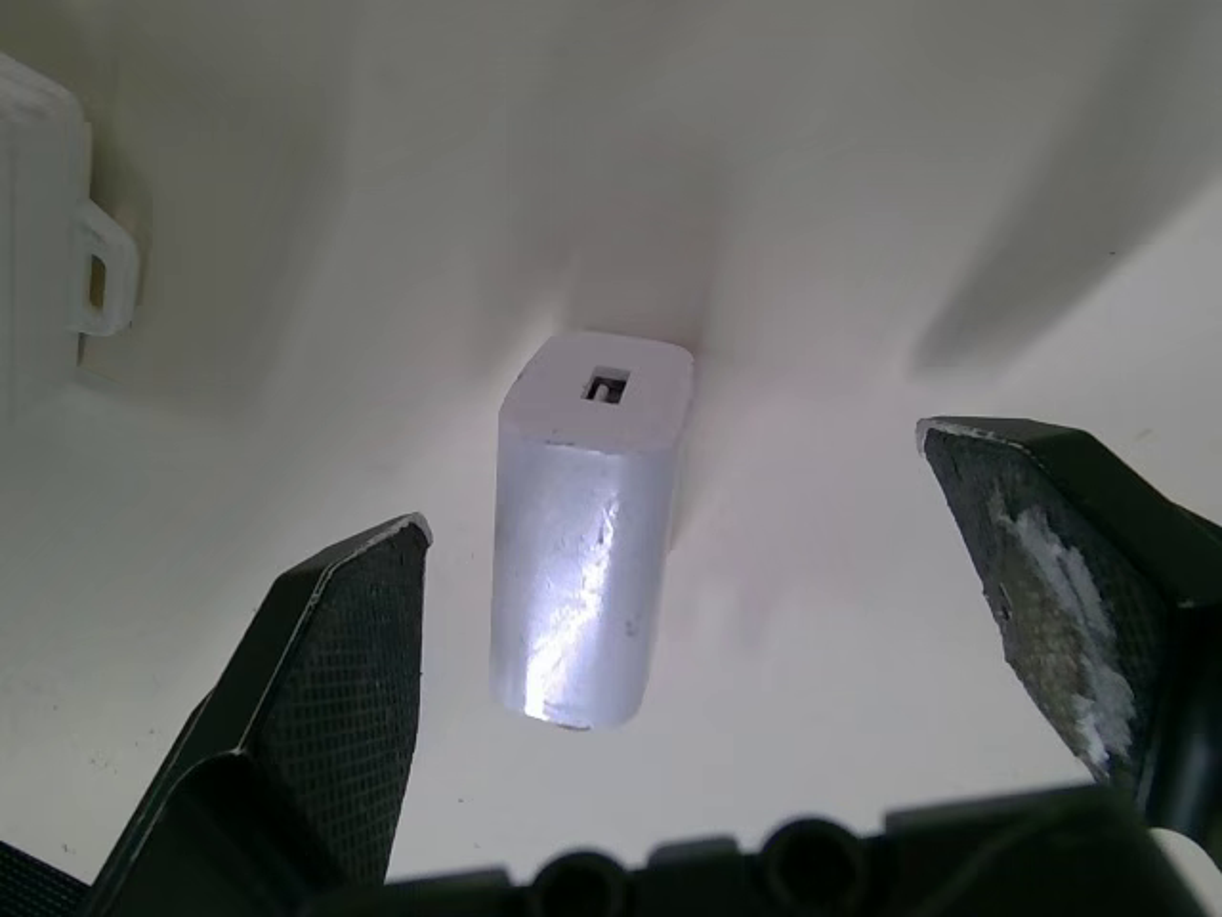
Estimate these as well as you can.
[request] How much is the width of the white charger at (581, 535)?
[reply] 2.3 cm
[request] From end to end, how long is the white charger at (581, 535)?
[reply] 5.7 cm
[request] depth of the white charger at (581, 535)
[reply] 9.5 cm
